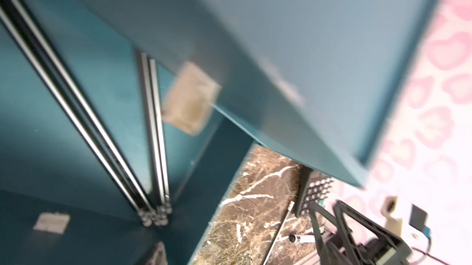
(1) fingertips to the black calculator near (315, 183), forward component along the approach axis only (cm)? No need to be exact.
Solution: 32
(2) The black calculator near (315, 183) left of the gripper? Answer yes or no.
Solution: No
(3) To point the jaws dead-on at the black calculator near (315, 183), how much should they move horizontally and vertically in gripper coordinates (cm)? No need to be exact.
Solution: 16 to the right; 22 down
